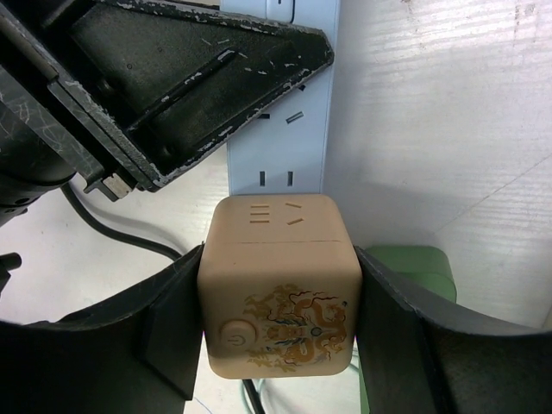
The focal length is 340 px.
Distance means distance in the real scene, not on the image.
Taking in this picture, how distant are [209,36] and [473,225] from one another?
0.144 metres

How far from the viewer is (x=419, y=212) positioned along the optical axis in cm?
17.3

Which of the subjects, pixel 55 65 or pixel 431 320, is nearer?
pixel 431 320

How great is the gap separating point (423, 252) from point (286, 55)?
0.115 metres

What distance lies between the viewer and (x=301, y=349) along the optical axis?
0.394ft

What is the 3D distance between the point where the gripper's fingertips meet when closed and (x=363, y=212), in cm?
6.0

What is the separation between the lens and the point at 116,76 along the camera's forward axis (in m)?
0.118

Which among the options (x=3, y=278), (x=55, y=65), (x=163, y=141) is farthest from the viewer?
(x=3, y=278)

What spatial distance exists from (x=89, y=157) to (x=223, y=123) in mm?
50

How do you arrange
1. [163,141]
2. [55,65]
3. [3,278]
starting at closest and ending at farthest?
1. [55,65]
2. [163,141]
3. [3,278]

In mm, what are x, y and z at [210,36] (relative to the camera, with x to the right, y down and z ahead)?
(-25, -60, 115)

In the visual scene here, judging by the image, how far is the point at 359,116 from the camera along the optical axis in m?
0.169

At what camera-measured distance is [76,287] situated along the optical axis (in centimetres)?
33.5

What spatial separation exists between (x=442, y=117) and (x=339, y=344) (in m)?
0.110

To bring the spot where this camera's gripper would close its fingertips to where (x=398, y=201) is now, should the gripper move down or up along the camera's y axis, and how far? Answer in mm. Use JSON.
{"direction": "up", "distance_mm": 24}

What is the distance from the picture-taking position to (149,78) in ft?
0.392

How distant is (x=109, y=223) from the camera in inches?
10.97

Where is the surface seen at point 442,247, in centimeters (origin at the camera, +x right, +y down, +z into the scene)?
(8.2, 1.8, 17.4)

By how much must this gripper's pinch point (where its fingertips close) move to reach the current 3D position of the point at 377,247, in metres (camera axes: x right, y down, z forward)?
(0.053, 0.001, 0.035)

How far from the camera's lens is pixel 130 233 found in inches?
10.68

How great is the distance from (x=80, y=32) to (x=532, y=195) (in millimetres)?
189

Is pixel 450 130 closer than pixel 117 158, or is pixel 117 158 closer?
pixel 117 158

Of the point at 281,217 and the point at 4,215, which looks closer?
the point at 281,217

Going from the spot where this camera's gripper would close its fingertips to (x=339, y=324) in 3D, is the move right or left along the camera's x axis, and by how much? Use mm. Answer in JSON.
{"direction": "right", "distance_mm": 21}

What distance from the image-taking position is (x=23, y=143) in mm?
129

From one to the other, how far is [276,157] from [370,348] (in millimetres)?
82

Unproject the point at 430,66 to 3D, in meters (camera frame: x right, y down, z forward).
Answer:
(0.065, -0.064, 0.149)
